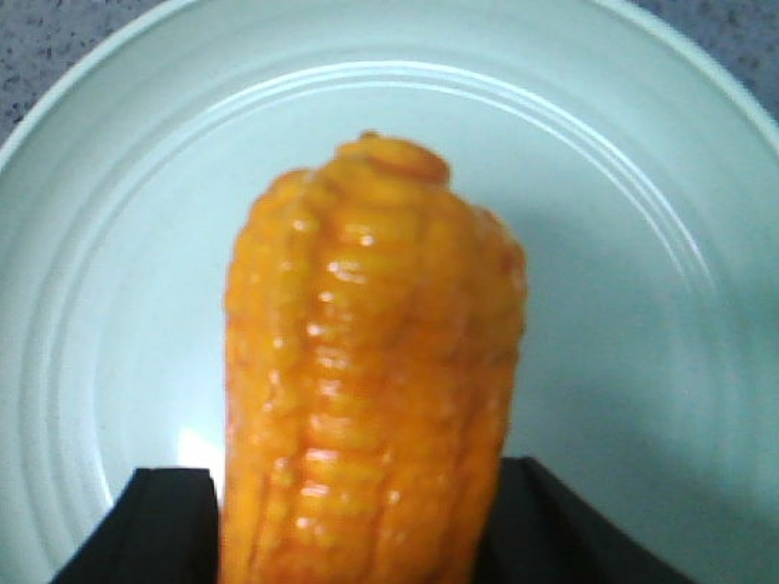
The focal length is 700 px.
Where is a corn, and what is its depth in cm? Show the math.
Pixel: (365, 429)
Endpoints: (226, 405), (509, 420)
Size in pixels = √((509 - 226)² + (420 - 405)²) = 283 px
Physical size ≈ 3.6 cm
Depth = focal length × physical size / size in pixels = 700 × 3.6 / 283 = 8.9 cm
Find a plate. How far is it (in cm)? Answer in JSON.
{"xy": [53, 284], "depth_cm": 18.3}
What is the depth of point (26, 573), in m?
0.163
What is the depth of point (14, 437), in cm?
17.3
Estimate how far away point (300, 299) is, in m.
0.082
